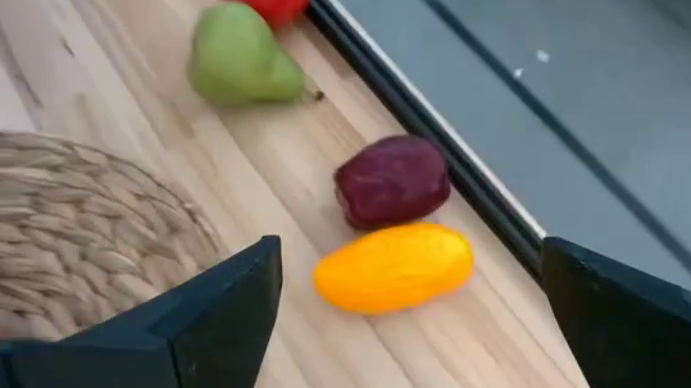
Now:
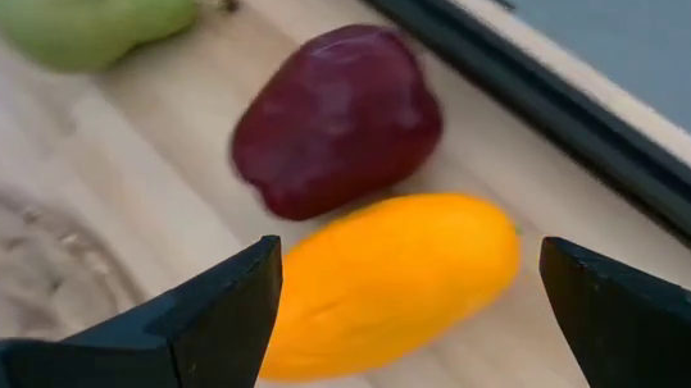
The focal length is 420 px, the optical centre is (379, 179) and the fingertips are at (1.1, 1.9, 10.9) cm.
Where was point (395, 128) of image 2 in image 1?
[427, 191]
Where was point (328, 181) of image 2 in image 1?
[389, 209]
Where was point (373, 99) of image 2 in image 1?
[422, 174]
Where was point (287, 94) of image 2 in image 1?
[372, 162]
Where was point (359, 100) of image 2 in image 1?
[415, 173]
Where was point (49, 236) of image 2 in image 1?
[174, 199]
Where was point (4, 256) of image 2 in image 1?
[136, 204]
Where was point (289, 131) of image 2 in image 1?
[375, 178]
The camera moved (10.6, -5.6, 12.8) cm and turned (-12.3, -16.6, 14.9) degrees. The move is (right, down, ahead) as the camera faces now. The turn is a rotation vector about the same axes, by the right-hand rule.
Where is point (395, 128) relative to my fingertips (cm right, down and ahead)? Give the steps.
Same point in image 1: (427, 191)
Lens distortion: small
Without the rotation = (427, 191) rotated by (12.3, 16.6, -14.9) degrees = (549, 66)
Parallax in x = 549 - 395 = 154 px
Pixels from centre = 549 - 379 = 170 px
Depth = (focal length * move right - pixels from centre * move ahead) / parallax = (420 * 10.6 - 170 * 12.8) / 154 = (4452 - 2176) / 154 = 2276 / 154 = 14.8 cm
Right of the camera = (x - centre x) * depth / focal length = (395 - 379) * 14.8 / 420 = 0.6 cm
Down from the camera = (y - centre y) * depth / focal length = (128 - 179) * 14.8 / 420 = -1.8 cm
From the fingertips = (right, down, depth) - fingertips = (0.6, -1.8, 14.8) - (1.1, 1.9, 10.9) = (-0.5, -3.7, 3.9) cm
Between the fingers? no
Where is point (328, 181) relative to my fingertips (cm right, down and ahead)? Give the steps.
Same point in image 1: (389, 209)
Lens distortion: small
Without the rotation = (389, 209) rotated by (12.3, 16.6, -14.9) degrees = (511, 98)
Parallax in x = 511 - 328 = 183 px
Pixels from centre = 511 - 379 = 132 px
Depth = (focal length * move right - pixels from centre * move ahead) / parallax = (420 * 10.6 - 132 * 12.8) / 183 = (4452 - 1689.6) / 183 = 2762.4 / 183 = 15.1 cm
Right of the camera = (x - centre x) * depth / focal length = (328 - 379) * 15.1 / 420 = -1.8 cm
Down from the camera = (y - centre y) * depth / focal length = (181 - 179) * 15.1 / 420 = 0.1 cm
From the fingertips = (right, down, depth) - fingertips = (-1.8, 0.1, 15.1) - (1.1, 1.9, 10.9) = (-2.9, -1.8, 4.2) cm
Between the fingers? no
